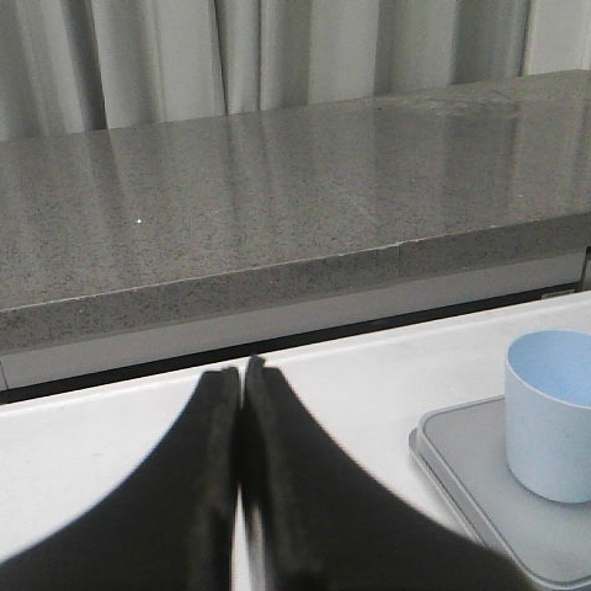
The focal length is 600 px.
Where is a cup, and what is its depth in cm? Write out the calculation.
Location: (568, 381)
Endpoints: (568, 330), (568, 501)
Span in pixels = 501 − 330 = 171 px
True span ≈ 10.0 cm
Depth = focal length × true span ÷ span in pixels = 600 × 10.0 ÷ 171 = 35.1 cm
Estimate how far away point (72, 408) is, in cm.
53.7
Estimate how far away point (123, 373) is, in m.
0.571
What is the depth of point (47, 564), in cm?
6.0
